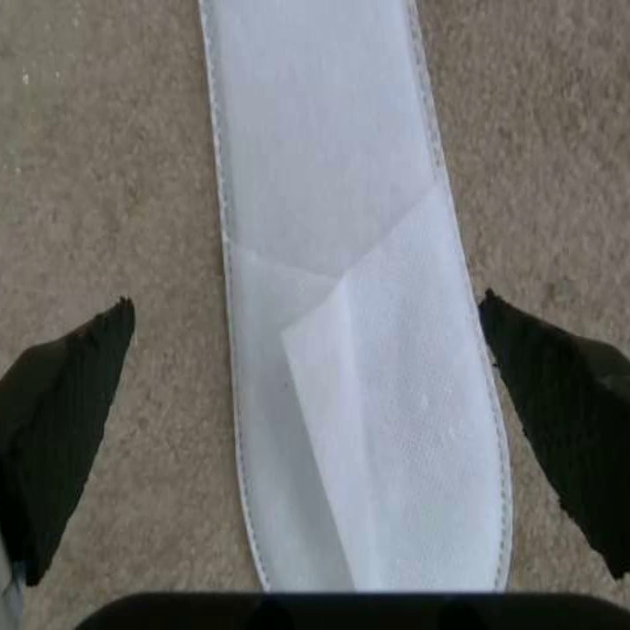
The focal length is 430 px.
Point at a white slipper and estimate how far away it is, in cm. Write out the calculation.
Pixel: (372, 453)
Edges: (228, 304), (469, 285)
Size in the image = √((469 - 228)² + (304 - 285)²) = 242 px
Physical size ≈ 9.7 cm
Depth = focal length · physical size / size in the image = 430 · 9.7 / 242 = 17.2 cm
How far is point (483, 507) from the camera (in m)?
0.167
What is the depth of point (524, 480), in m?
0.171
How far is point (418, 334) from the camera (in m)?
0.165
